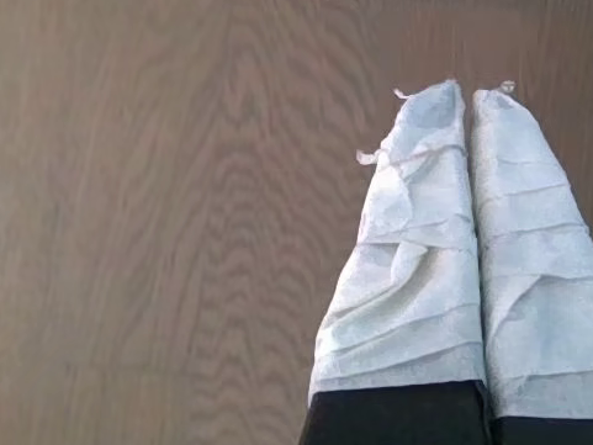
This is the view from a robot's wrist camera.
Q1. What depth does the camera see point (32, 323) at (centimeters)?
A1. about 69.4 cm

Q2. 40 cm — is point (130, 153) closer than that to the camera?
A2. no

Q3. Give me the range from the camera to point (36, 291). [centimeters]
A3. about 69.4 cm

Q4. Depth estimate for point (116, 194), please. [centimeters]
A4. about 68.6 cm

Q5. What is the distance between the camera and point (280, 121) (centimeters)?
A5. about 66.8 cm

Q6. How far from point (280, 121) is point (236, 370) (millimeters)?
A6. about 206 mm

